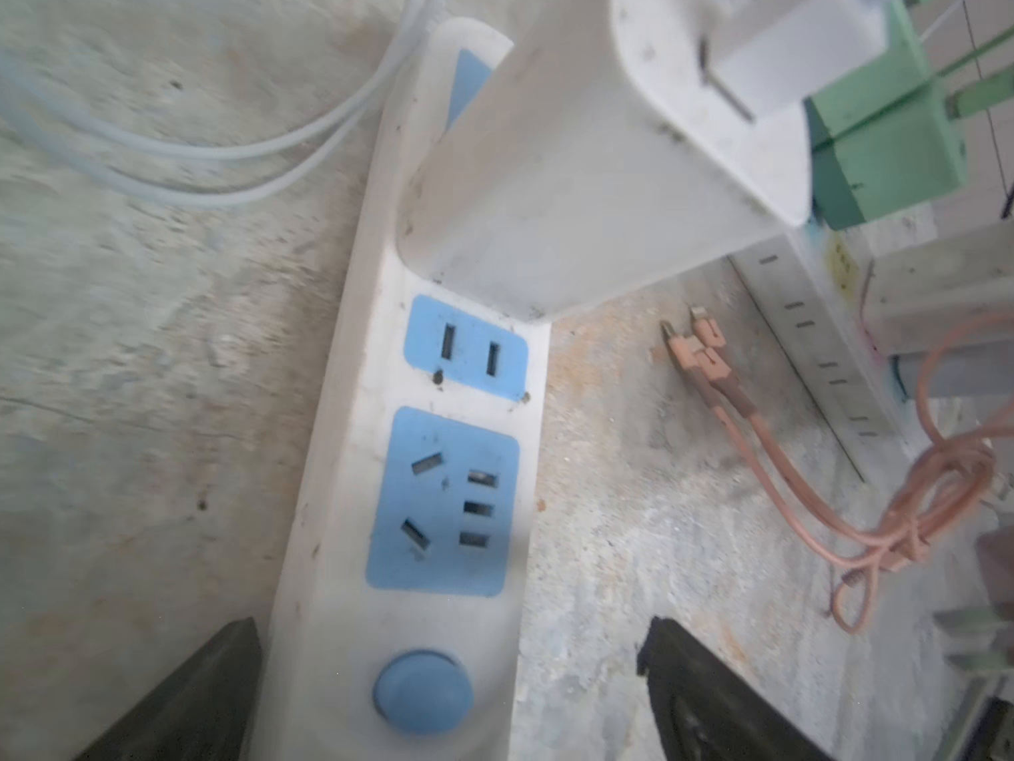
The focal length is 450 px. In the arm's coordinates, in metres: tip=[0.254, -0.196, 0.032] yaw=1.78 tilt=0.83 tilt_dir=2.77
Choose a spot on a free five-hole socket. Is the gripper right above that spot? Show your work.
Free five-hole socket: at (442, 509)
Spot straight below the gripper: (449, 644)
Error right in the picture: about -0.004 m
Error up in the picture: about 0.026 m
Picture right, in the arm's axes = (cos(yaw), sin(yaw)) = (cos(1.78), sin(1.78)) = (-0.208, 0.978)
Picture up, in the arm's axes = (-sin(yaw), cos(yaw)) = (-0.978, -0.208)
Move = error right * picture right + error up * picture up = -0.004 * (-0.208, 0.978) + 0.026 * (-0.978, -0.208) = (-0.025, -0.009) m
Goal = tip + move = (0.254, -0.196) + (-0.025, -0.009) = (0.229, -0.205) m
Distance to move = sqrt((-0.025)^2 + (-0.009)^2) = 0.027 m
Lined up (within 0.02 m)? 0.027 >= 0.02, so no
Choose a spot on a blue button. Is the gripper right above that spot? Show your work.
Blue button: at (422, 692)
Spot straight below the gripper: (449, 644)
Error right in the picture: about -0.009 m
Error up in the picture: about -0.005 m
Picture right, in the arm's axes = (cos(yaw), sin(yaw)) = (cos(1.78), sin(1.78)) = (-0.208, 0.978)
Picture up, in the arm's axes = (-sin(yaw), cos(yaw)) = (-0.978, -0.208)
Move = error right * picture right + error up * picture up = -0.009 * (-0.208, 0.978) + (-0.005) * (-0.978, -0.208) = (0.007, -0.008) m
Goal = tip + move = (0.254, -0.196) + (0.007, -0.008) = (0.261, -0.204) m
Distance to move = sqrt(0.007^2 + (-0.008)^2) = 0.011 m
Lined up (within 0.02 m)? 0.011 < 0.02, so yes
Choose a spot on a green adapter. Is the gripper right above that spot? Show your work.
Green adapter: at (872, 148)
Spot straight below the gripper: (449, 644)
Error right in the picture: about 0.191 m
Error up in the picture: about 0.161 m
Picture right, in the arm's axes = (cos(yaw), sin(yaw)) = (cos(1.78), sin(1.78)) = (-0.208, 0.978)
Picture up, in the arm's axes = (-sin(yaw), cos(yaw)) = (-0.978, -0.208)
Move = error right * picture right + error up * picture up = 0.191 * (-0.208, 0.978) + 0.161 * (-0.978, -0.208) = (-0.197, 0.153) m
Goal = tip + move = (0.254, -0.196) + (-0.197, 0.153) = (0.057, -0.043) m
Distance to move = sqrt((-0.197)^2 + 0.153^2) = 0.249 m
Lined up (within 0.02 m)? 0.249 >= 0.02, so no
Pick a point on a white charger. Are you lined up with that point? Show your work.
White charger: at (582, 168)
Spot straight below the gripper: (449, 644)
Error right in the picture: about -0.006 m (as if seen from straight overhead; perspective puts the point's pixel right of the landing spot)
Error up in the picture: about 0.073 m
Picture right, in the arm's axes = (cos(yaw), sin(yaw)) = (cos(1.78), sin(1.78)) = (-0.208, 0.978)
Picture up, in the arm's axes = (-sin(yaw), cos(yaw)) = (-0.978, -0.208)
Move = error right * picture right + error up * picture up = -0.006 * (-0.208, 0.978) + 0.073 * (-0.978, -0.208) = (-0.070, -0.021) m
Goal = tip + move = (0.254, -0.196) + (-0.070, -0.021) = (0.184, -0.217) m
Distance to move = sqrt((-0.070)^2 + (-0.021)^2) = 0.073 m
Lined up (within 0.02 m)? 0.073 >= 0.02, so no
